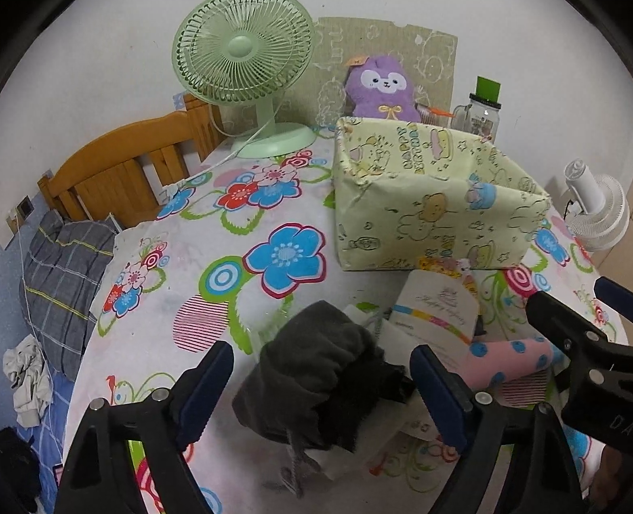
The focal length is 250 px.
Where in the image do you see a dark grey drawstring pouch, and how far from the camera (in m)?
(317, 370), 0.090 m

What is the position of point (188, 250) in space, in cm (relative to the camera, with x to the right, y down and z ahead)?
(-14.8, -0.9, 26.2)

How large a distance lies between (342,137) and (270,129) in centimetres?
29.8

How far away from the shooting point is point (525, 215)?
15.7 centimetres

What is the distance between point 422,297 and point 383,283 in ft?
0.196

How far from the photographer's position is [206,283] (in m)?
0.227

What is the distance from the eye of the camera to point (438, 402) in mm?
71

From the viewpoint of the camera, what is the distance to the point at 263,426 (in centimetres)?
8.8

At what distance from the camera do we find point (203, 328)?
191 millimetres

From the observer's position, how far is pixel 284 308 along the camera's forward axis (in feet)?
0.665

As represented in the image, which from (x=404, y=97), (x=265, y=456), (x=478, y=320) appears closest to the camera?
(x=265, y=456)

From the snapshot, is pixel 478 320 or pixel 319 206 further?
pixel 319 206

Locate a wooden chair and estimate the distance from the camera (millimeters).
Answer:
(123, 176), 587 millimeters

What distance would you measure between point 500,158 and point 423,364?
26.6cm

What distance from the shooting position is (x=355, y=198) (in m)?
0.160

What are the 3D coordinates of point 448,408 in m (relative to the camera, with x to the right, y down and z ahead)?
(0.045, 0.050, 0.063)

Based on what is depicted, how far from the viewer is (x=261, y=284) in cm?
22.3

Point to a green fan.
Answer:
[240, 62]

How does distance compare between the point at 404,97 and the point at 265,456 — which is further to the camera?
the point at 404,97

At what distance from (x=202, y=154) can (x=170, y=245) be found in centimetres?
39.5
